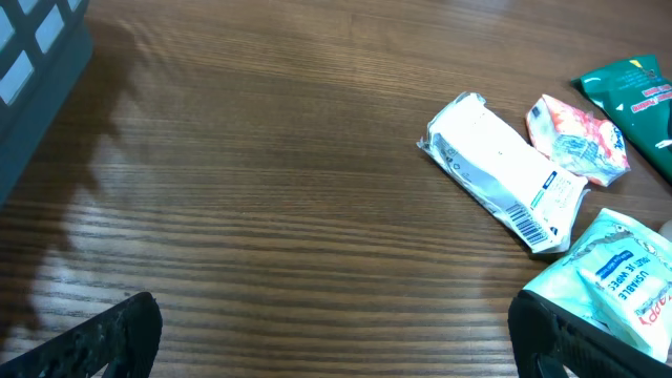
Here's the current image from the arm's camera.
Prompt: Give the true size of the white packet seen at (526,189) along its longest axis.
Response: around 4.7 inches

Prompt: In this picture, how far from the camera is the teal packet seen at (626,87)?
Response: The teal packet seen at (626,87) sits about 13.3 inches away.

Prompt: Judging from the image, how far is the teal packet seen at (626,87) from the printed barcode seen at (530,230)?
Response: 9.1 inches or so.

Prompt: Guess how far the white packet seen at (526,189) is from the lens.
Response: About 9.3 inches.

